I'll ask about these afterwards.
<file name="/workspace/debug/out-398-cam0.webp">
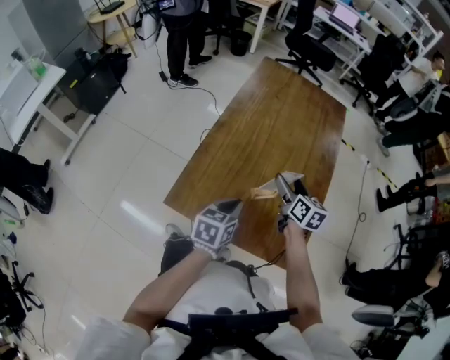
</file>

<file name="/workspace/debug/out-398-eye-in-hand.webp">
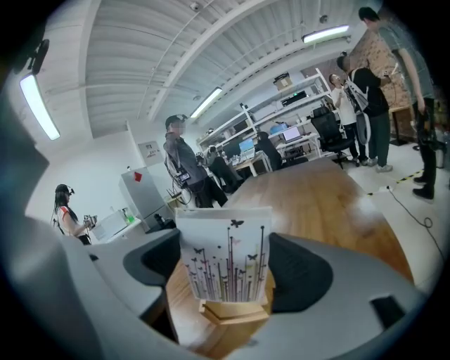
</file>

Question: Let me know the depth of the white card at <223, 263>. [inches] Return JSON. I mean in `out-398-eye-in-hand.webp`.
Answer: {"estimate_in": 2.9}

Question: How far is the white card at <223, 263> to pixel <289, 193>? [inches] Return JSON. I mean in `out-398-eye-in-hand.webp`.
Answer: {"estimate_in": 16.6}

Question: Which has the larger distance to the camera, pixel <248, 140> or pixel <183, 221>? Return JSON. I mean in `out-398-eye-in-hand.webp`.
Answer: {"estimate": "pixel <248, 140>"}

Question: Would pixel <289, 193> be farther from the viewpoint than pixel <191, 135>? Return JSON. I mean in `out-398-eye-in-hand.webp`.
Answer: {"estimate": false}

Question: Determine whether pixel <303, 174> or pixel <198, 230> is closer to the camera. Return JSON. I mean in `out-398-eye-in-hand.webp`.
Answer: {"estimate": "pixel <198, 230>"}

